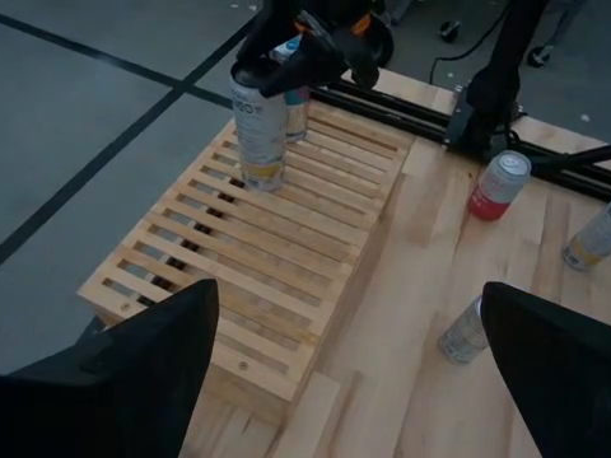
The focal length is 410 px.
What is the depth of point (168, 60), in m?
2.259
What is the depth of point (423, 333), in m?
0.617
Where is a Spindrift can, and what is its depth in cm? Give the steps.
Location: (259, 110)
Edge pixels: (237, 128), (285, 121)
Size in the image = sqrt((285 - 237)**2 + (128 - 121)**2) = 49 px
Real size ~ 5.4 cm
Distance = focal length * real size / size in the image = 410 * 5.4 / 49 = 45.2 cm
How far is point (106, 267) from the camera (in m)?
0.448
